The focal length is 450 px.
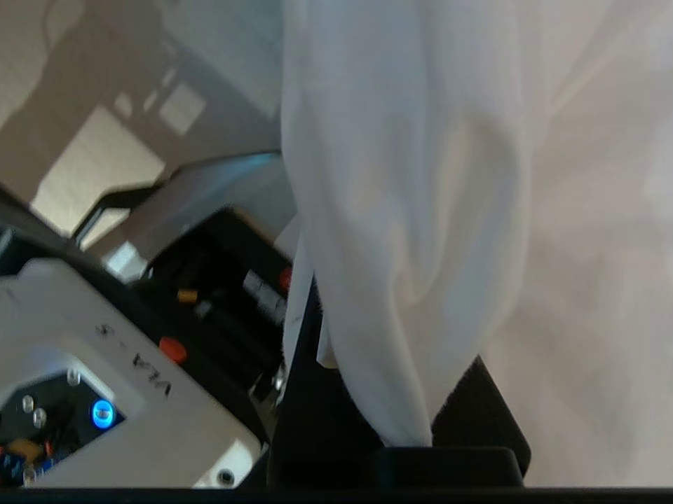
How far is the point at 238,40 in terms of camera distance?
2.822ft

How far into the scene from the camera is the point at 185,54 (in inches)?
34.69

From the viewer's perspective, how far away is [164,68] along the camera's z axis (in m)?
0.89

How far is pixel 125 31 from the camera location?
2.961 feet

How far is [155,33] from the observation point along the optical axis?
35.06 inches

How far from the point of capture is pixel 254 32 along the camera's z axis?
2.805ft

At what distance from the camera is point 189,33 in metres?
0.88

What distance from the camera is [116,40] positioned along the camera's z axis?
908 mm

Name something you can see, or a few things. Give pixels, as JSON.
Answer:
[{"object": "duvet", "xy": [406, 231]}]
